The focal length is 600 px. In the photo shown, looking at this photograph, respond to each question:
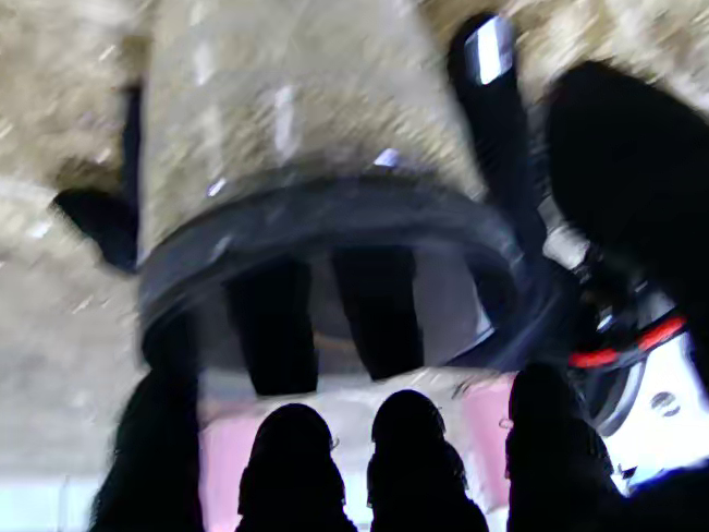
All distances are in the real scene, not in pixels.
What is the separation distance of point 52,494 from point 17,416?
1.072 ft

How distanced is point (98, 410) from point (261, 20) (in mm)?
362

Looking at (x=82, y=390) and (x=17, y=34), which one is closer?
(x=17, y=34)

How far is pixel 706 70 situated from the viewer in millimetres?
208

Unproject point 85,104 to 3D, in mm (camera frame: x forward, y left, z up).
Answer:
(191, 80, 50)

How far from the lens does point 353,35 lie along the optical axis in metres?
0.129

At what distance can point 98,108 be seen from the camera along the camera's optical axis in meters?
0.193

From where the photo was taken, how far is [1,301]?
28.8cm

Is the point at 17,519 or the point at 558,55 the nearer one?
the point at 558,55

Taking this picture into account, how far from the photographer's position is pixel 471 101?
0.149 m

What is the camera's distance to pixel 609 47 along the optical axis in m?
0.193

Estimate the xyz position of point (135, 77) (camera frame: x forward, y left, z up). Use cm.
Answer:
(18.4, 6.4, 5.6)

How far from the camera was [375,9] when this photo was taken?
0.137m

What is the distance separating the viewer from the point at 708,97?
22.3 centimetres

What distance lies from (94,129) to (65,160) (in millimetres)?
20

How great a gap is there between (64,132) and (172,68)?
8.0 cm

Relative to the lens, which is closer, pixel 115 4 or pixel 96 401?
pixel 115 4
